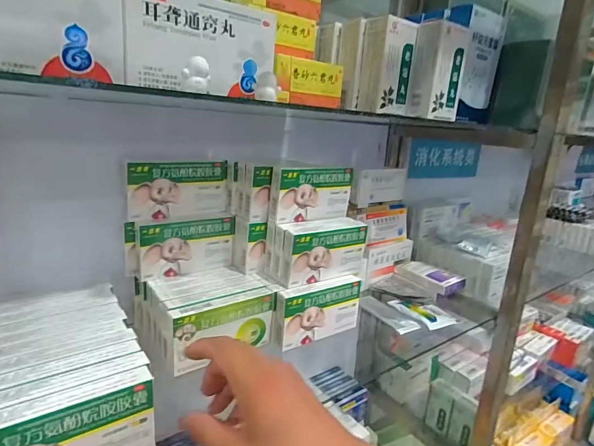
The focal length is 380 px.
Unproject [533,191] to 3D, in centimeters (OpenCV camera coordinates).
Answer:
(35.1, -4.7, 56.9)

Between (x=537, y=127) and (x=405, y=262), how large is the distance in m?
0.32

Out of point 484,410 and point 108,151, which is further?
point 484,410

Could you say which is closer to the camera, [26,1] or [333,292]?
[26,1]

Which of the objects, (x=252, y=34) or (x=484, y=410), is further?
(x=484, y=410)

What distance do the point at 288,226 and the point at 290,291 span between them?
0.08m

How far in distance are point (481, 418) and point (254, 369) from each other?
0.58m

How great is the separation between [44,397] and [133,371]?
0.209 ft

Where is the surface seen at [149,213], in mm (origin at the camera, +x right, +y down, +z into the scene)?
(-190, -12, 493)

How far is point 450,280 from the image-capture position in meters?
0.67

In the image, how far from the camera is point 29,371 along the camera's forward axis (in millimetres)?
313

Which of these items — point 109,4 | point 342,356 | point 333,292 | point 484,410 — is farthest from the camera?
point 342,356

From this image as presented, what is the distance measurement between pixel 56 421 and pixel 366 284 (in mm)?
511

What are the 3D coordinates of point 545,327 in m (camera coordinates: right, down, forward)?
(0.699, 0.294, 1.077)

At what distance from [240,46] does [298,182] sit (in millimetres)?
181

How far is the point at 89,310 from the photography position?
41.5 centimetres

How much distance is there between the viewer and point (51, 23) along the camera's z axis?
30.4 centimetres

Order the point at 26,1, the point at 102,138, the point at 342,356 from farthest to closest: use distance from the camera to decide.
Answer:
the point at 342,356 → the point at 102,138 → the point at 26,1

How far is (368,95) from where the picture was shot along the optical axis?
520 mm

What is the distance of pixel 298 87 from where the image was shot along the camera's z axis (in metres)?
0.47

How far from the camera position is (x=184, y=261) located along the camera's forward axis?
1.707 feet

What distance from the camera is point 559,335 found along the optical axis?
1048 mm

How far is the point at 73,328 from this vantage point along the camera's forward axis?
37.9cm
